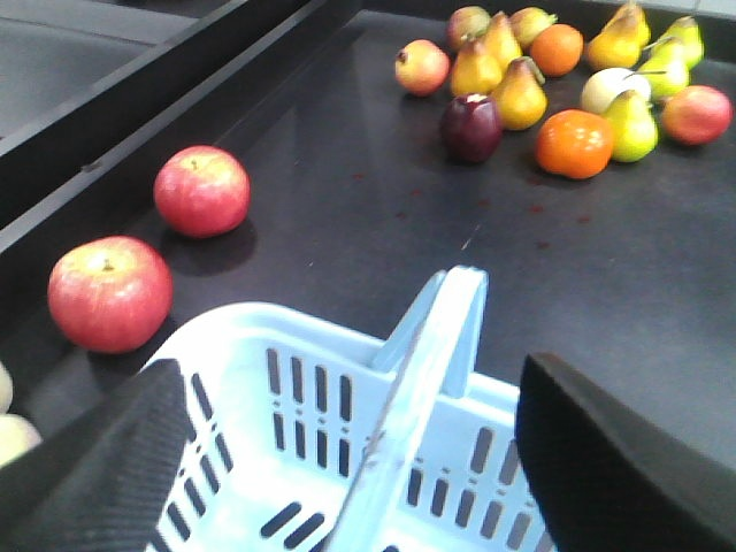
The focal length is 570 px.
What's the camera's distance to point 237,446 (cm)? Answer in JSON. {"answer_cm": 39.2}
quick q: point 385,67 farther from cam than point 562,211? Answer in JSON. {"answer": true}
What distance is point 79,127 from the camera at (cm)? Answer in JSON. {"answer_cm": 66.9}
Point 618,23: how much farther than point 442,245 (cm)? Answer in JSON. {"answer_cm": 28.7}
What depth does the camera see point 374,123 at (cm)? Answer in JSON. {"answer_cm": 79.6}
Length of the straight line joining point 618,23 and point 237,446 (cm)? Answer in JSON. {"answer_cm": 85.9}
